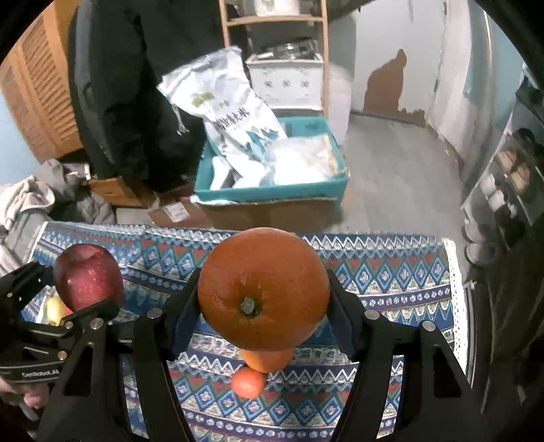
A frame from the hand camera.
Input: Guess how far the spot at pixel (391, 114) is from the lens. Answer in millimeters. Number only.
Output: 1215
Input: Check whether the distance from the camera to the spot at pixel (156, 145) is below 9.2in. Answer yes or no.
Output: No.
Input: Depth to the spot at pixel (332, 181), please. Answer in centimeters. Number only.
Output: 42.5
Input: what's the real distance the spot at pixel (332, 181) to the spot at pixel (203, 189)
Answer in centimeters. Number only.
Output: 29.8
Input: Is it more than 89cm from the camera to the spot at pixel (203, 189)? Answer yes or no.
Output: No.
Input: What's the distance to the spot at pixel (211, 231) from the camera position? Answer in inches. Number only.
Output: 13.9
